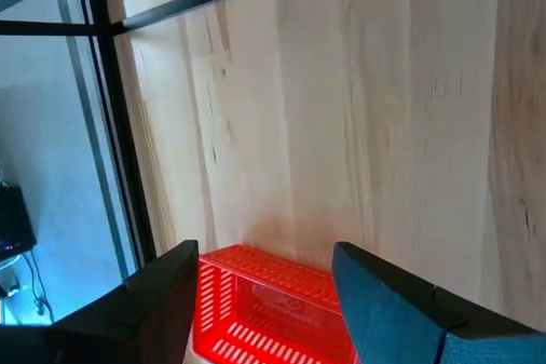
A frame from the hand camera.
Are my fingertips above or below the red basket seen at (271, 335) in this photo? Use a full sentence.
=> The fingertips appear above the red basket seen at (271, 335) in the photo.
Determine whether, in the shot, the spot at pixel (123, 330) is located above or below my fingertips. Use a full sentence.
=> The spot at pixel (123, 330) appears below the fingertips in the shot.
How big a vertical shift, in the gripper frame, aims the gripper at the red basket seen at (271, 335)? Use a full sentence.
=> Seen from the wrist camera, the red basket sits off the gripper axis vertically, at 192 mm down.
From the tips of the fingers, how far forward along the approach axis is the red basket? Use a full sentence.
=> For the fingertips to be even with the red basket, the arm must advance 184 mm.
